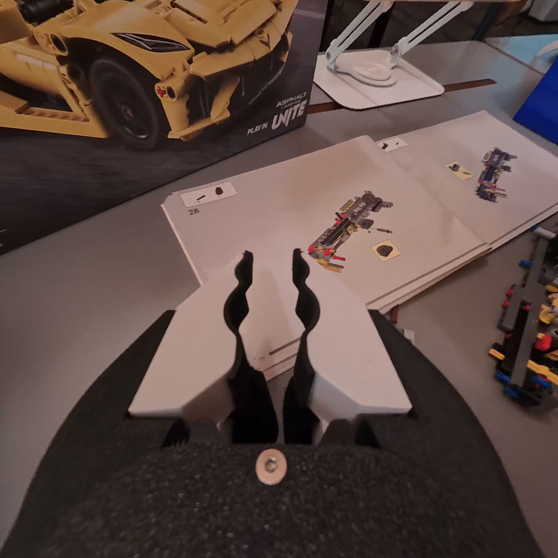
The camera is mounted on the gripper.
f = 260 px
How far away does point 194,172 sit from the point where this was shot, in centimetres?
28.0 centimetres
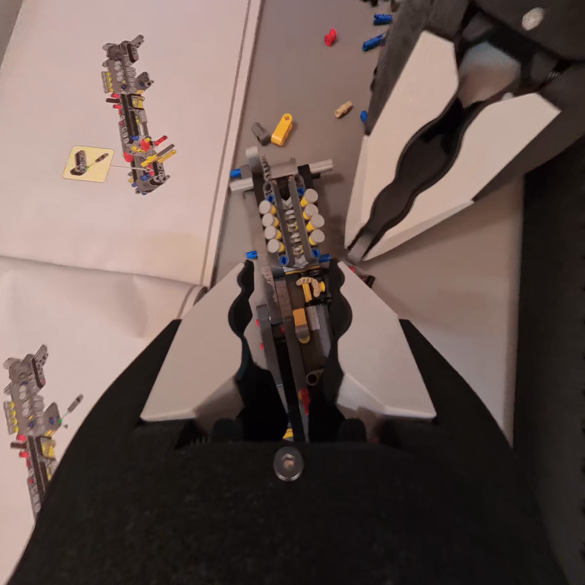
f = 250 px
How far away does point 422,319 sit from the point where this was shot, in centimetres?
17.3 centimetres
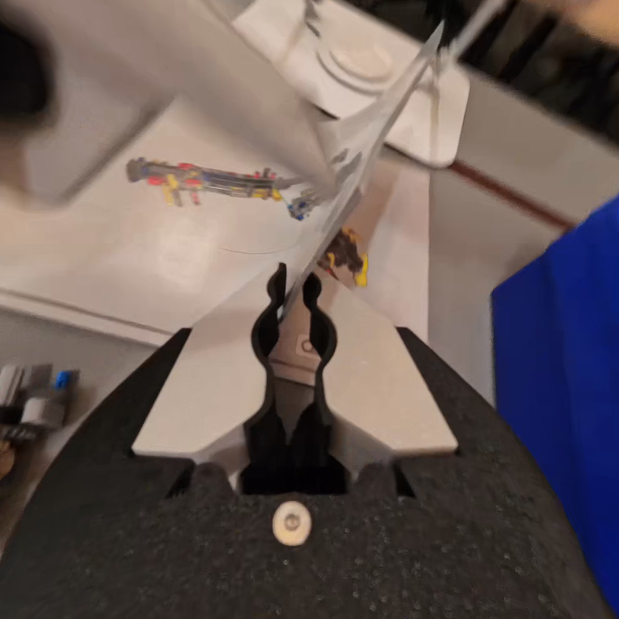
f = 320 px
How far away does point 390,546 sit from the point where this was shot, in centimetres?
4.9 centimetres
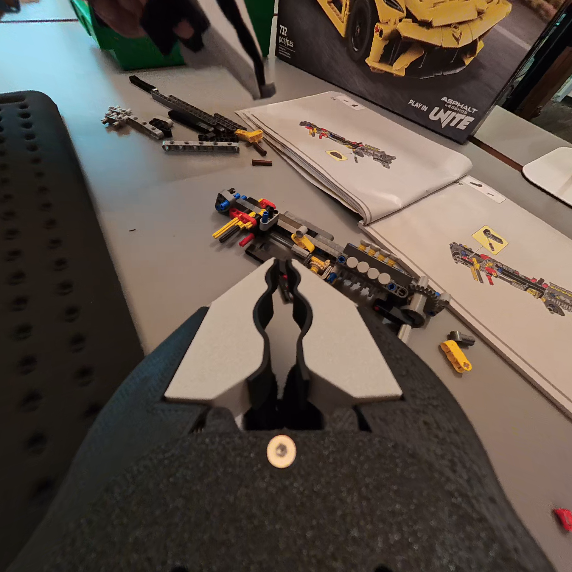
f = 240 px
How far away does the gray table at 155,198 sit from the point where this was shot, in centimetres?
23.7 centimetres
